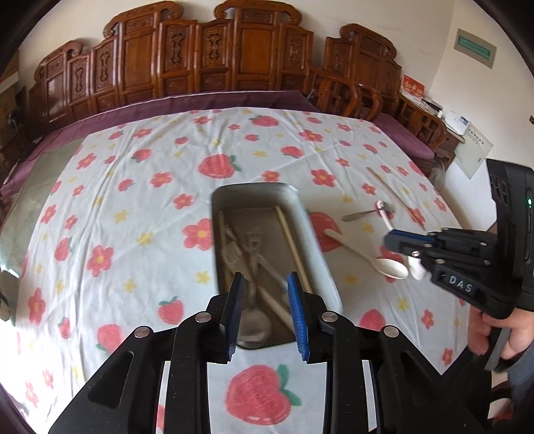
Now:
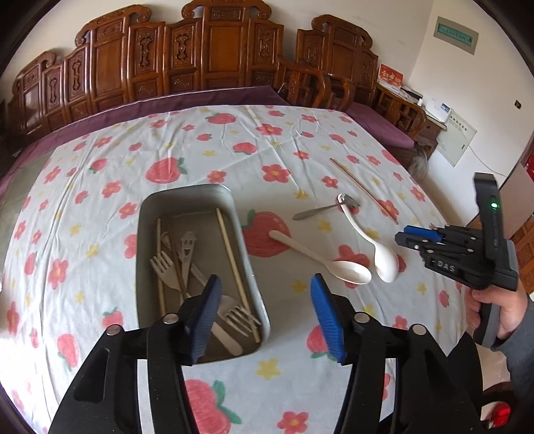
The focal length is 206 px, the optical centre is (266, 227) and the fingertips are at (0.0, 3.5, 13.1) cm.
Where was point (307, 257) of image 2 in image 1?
[356, 254]
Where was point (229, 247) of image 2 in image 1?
[292, 242]
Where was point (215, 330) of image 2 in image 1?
[283, 316]
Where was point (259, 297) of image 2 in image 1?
[333, 284]
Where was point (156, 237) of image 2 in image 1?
[219, 229]
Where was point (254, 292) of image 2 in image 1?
[321, 280]
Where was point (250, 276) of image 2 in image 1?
[321, 266]
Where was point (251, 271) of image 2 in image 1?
[323, 261]
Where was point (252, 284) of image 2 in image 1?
[321, 273]
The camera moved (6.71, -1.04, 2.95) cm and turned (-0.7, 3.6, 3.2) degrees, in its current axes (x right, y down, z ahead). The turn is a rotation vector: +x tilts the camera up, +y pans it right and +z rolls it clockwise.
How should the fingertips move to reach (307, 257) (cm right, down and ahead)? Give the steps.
Same point in image 1: (356, 254)
Lens distortion: too large to triangulate
Depth by eye ≈ 27.9 cm
Right of the camera ≈ 5.7 cm
Down from the camera ≈ 4.2 cm
From the fingertips = (right, down, depth) - fingertips = (5.7, 4.2, 27.9) - (0.0, 3.5, 13.1) = (5.7, 0.7, 14.8) cm
Would closing now pinch that exact spot? no
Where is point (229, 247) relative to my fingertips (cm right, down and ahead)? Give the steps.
Same point in image 1: (292, 242)
Lens distortion: small
With the camera's turn undone = (292, 242) rotated by (0.7, -3.6, -3.2) degrees = (280, 238)
Parallax in x = 280 - 229 = 51 px
Pixels from centre = 280 - 266 = 14 px
Depth = (focal length × move right - pixels from centre × move ahead) / parallax = (206 × 6.71 - 14 × 2.95) / 51 = (1382.26 - 41.3) / 51 = 1340.96 / 51 = 26.3 cm
Right of the camera ≈ -4.8 cm
Down from the camera ≈ 2.7 cm
From the fingertips = (right, down, depth) - fingertips = (-4.8, 2.7, 26.3) - (0.0, 3.5, 13.1) = (-4.8, -0.8, 13.2) cm
Would closing now pinch that exact spot? no
